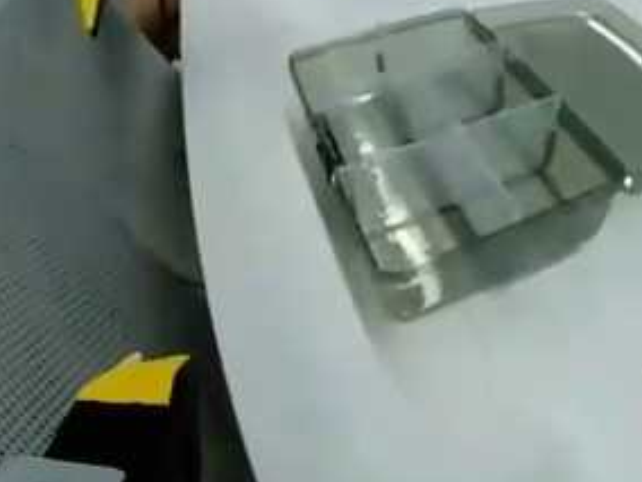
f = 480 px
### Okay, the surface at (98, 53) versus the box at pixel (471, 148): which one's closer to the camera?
box at pixel (471, 148)

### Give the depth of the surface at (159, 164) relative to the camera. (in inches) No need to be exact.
13

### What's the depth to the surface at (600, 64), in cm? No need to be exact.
24

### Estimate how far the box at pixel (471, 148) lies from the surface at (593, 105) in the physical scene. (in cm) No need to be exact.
8

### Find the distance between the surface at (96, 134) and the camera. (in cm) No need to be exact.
28

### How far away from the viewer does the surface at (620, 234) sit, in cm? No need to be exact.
21

